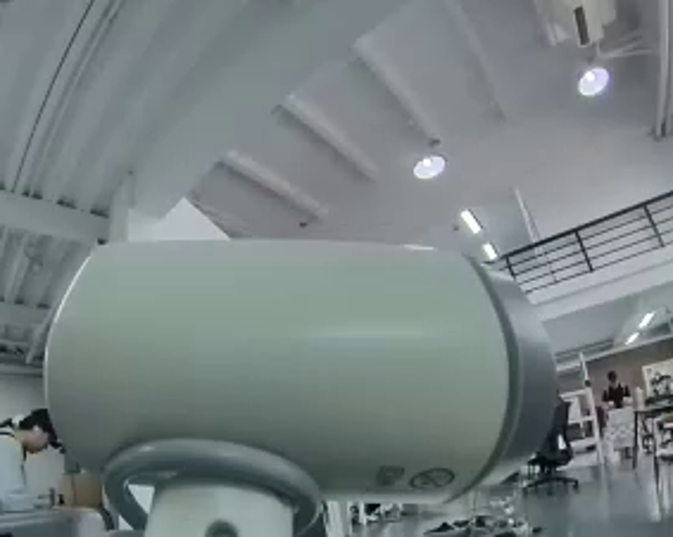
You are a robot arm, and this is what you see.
i need the depth for the surface at (550,293)
A rough figure will do.
Answer: 5.6 m
How far back from the lens is the surface at (438,103)? A rough figure will do.
Answer: 6.2 m
Depth estimate for the surface at (243,231), please. A rough figure will do.
Answer: 7.3 m
How far from the camera would you say the surface at (103,162) is? A rough figure will do.
Answer: 1.8 m
Going by depth from the camera, is the surface at (338,139) the nearer one relative to the surface at (231,91)? Write 1 for yes and 0 for no.
Answer: 0
Checking: how far is the surface at (129,229) from my camera right now? A rough figure will do.
Answer: 1.8 m
In the actual world, the surface at (129,229) is how far from the surface at (550,293)? A rough figure will do.
Answer: 5.9 m
